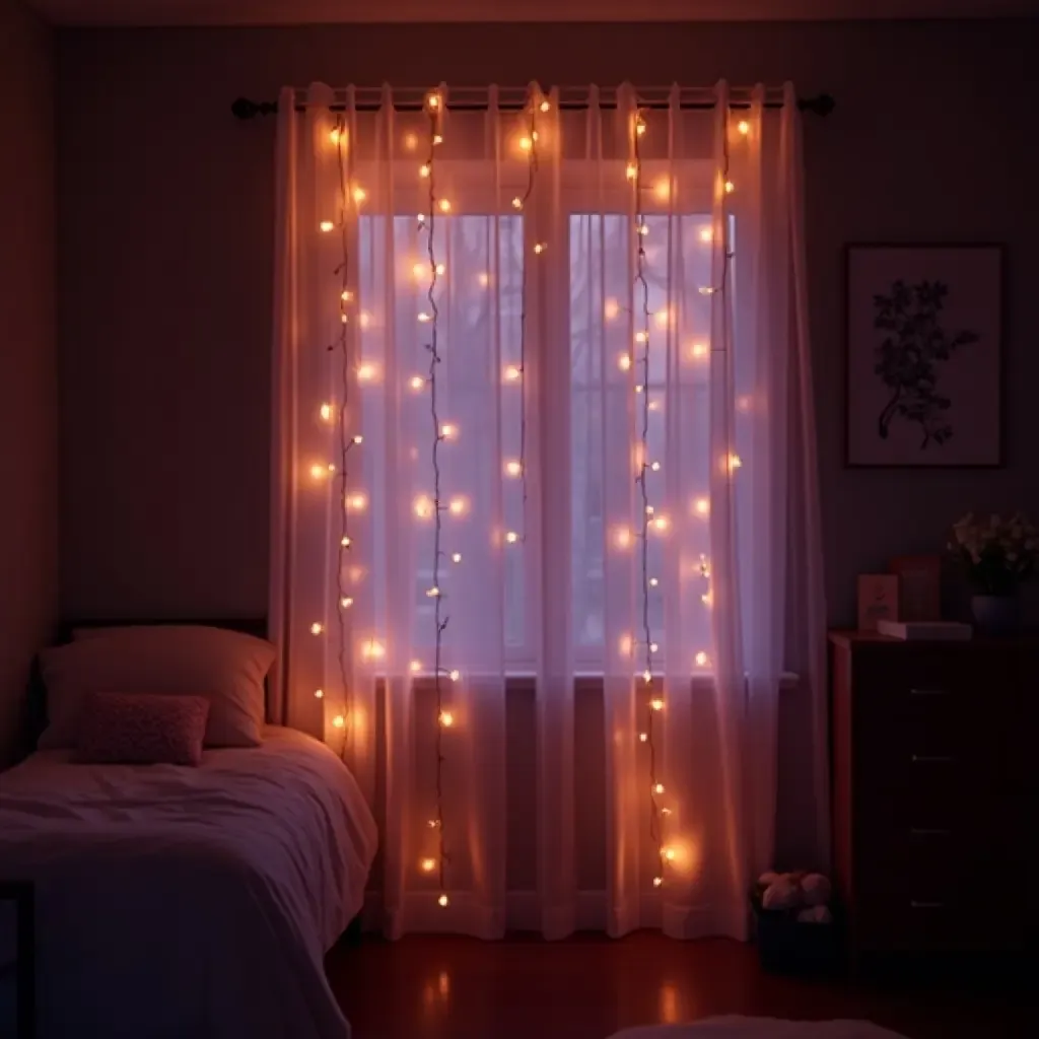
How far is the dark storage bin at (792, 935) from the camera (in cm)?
331.8
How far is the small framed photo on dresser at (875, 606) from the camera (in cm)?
359.2
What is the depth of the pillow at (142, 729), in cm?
317.4
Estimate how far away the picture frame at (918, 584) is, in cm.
359.2
